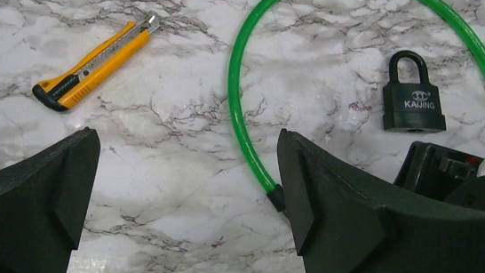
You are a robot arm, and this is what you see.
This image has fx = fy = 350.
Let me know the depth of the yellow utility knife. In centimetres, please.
35 cm
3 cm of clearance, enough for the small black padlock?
no
